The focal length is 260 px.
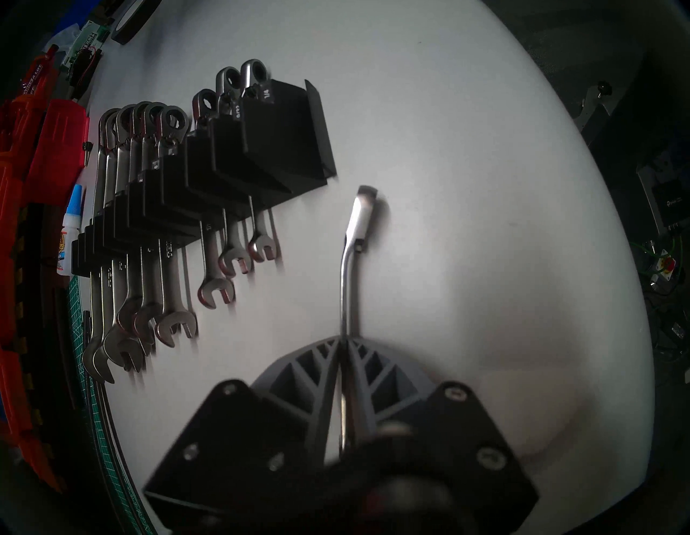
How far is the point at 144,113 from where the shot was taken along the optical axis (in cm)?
16.3

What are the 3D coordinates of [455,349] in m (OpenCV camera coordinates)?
(0.045, 0.032, 0.102)

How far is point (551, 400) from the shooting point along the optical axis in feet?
0.28

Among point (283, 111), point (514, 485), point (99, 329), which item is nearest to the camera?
point (514, 485)

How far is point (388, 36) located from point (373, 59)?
16mm

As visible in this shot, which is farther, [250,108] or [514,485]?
[250,108]

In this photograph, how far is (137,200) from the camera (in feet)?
0.43

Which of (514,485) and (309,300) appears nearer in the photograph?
(514,485)

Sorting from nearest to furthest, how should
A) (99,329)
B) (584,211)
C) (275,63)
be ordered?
1. (584,211)
2. (275,63)
3. (99,329)

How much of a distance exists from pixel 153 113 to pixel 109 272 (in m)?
0.13

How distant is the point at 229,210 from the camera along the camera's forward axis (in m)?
0.14

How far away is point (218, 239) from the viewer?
15.4cm

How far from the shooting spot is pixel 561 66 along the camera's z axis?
0.77 meters

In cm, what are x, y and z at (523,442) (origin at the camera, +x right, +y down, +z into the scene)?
(7.1, 6.9, 8.9)

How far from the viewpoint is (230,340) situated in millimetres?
147

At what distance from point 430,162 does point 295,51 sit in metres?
0.12

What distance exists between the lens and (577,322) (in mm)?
85

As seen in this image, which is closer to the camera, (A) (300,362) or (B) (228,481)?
(B) (228,481)

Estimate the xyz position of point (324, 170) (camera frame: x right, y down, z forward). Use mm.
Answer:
(-9, -48, 126)

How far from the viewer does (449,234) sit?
0.10 m

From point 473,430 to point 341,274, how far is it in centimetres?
7.7

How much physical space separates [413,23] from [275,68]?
3.36 inches

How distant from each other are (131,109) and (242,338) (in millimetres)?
217
